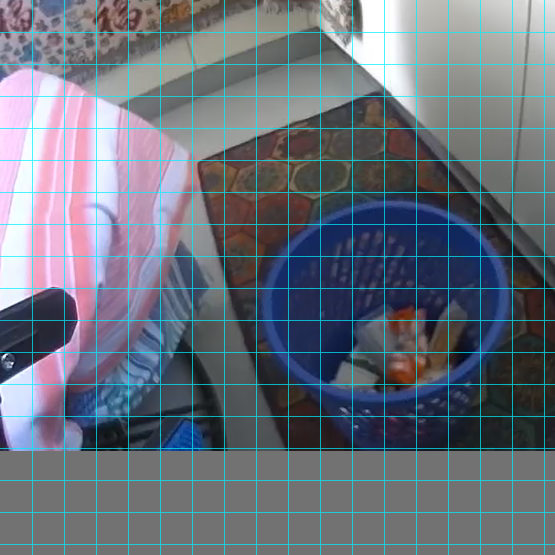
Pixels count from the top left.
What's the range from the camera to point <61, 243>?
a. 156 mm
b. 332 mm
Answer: b
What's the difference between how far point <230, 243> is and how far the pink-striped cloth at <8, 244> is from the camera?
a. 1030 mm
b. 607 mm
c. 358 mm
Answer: b
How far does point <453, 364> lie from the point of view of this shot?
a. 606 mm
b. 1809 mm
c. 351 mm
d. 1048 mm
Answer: a
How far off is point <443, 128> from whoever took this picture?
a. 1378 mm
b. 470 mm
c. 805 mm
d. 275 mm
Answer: c
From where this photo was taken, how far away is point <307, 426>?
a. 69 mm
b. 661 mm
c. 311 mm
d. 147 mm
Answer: b
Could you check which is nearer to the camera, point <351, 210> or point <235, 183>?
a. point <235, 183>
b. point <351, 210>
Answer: b
